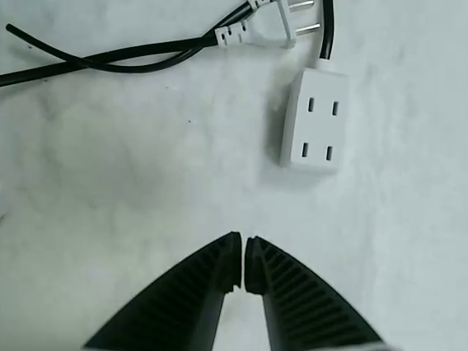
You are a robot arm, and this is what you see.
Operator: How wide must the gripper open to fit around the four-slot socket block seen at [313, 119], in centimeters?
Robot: Approximately 3.0 cm.
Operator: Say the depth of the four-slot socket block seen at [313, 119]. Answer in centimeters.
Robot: I'd say 17.8 cm.
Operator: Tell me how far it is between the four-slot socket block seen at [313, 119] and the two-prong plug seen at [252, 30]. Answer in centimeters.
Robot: 5.4 cm
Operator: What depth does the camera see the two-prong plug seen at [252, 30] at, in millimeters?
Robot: Estimated at 185 mm.
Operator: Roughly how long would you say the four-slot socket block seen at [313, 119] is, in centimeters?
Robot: My estimate is 4.7 cm.
